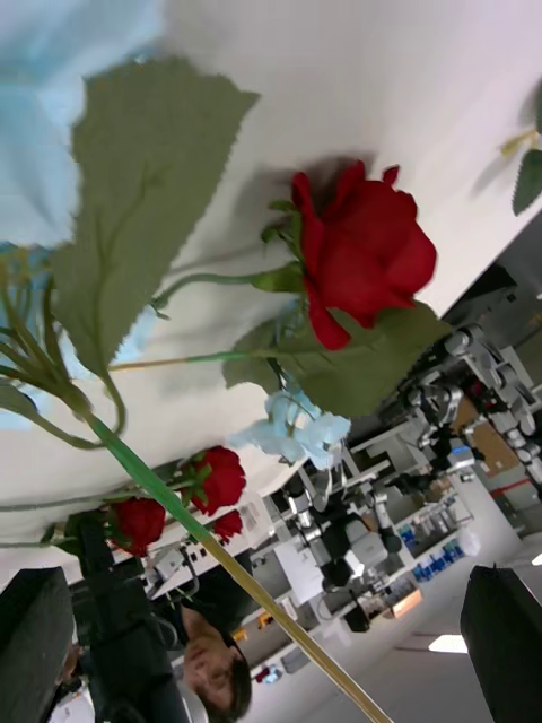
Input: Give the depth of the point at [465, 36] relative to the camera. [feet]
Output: 0.6ft
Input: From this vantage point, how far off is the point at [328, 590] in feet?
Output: 7.9ft
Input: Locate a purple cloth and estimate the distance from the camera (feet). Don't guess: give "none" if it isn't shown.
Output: none
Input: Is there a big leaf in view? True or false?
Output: True
